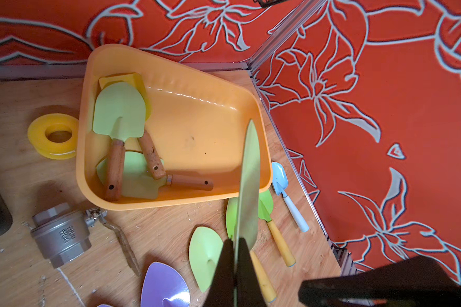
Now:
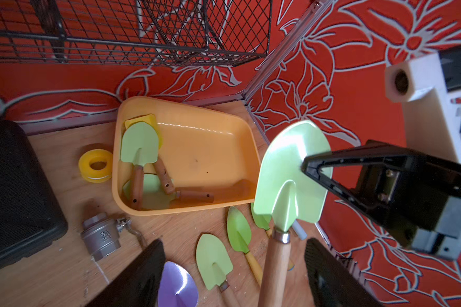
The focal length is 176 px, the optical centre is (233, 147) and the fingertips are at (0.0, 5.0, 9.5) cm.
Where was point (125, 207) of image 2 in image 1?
[95, 199]
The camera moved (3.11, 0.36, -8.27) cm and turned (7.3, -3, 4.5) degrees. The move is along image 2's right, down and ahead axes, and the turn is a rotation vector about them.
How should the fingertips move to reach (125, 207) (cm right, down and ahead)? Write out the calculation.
Same point in image 1: (95, 199)
Lens distortion: small
With the camera's turn undone = (95, 199) rotated by (-7.3, 3, -4.5) degrees = (108, 233)
Shift in y = 233 - 207 = 26 px
Pixels from centre = 233 - 147 = 86 px
Depth = (focal length · move down - pixels from centre · move ahead) / shift = (176 · 0.36 - 86 · (-8.27)) / 26 = (63.36 - (-711.22)) / 26 = 774.58 / 26 = 29.8 cm
Right of the camera ≈ -18.3 cm
Down from the camera ≈ 9.5 cm
Offset = (right, down, depth) - fingertips = (-18.3, 9.5, 29.8) - (0.0, 5.0, 9.5) = (-18.3, 4.5, 20.3) cm
Would closing now pinch that exact spot? no
